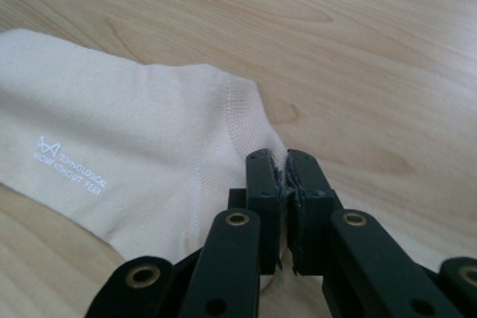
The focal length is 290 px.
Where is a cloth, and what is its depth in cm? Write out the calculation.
Location: (118, 138)
Endpoints: (103, 239), (136, 64)
Size in the image = √((136 - 103)² + (239 - 64)²) = 178 px
Actual size ≈ 6.8 cm
Distance from the camera = focal length × actual size / size in the image = 290 × 6.8 / 178 = 11.1 cm
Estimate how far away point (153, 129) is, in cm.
9.9
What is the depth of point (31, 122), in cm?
12.1
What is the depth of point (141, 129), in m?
0.099
